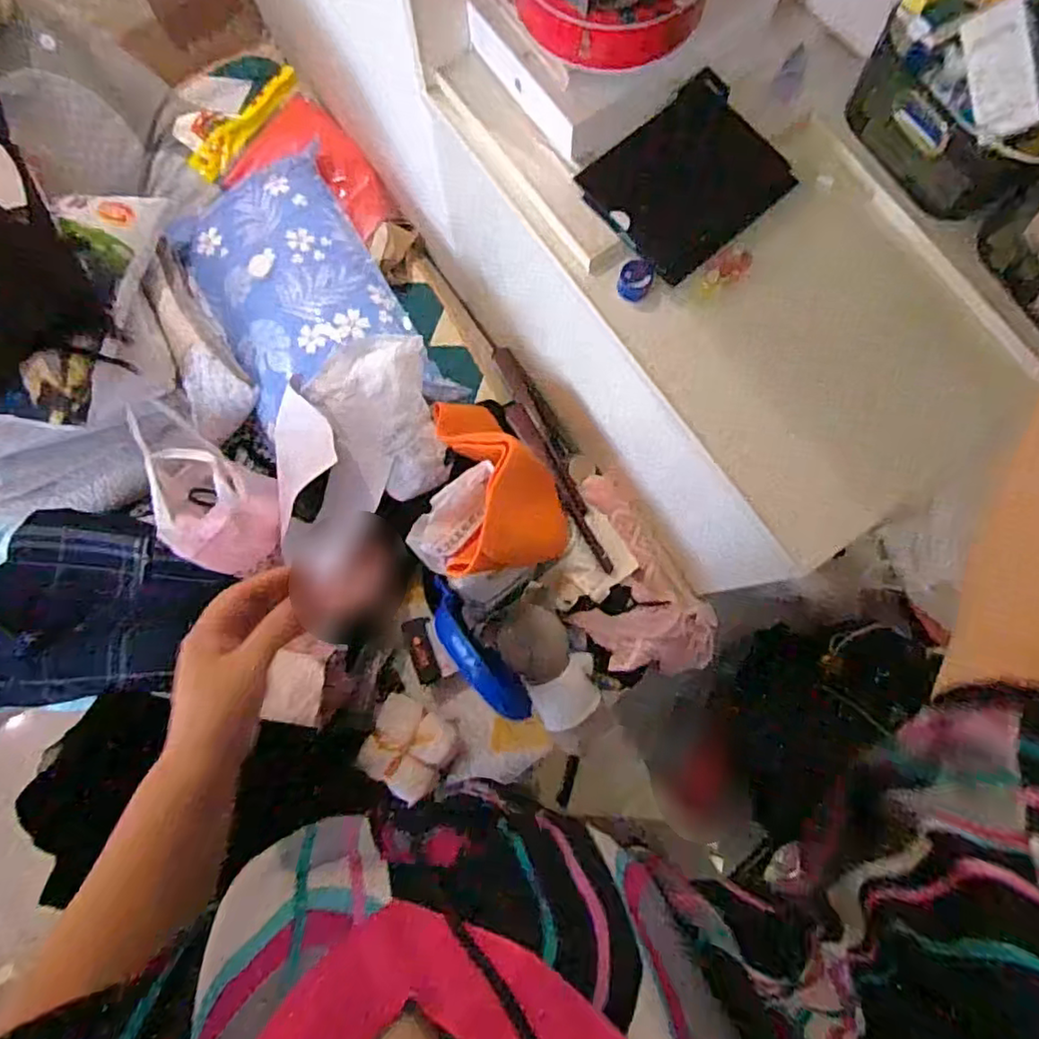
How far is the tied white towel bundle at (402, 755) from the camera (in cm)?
99.2
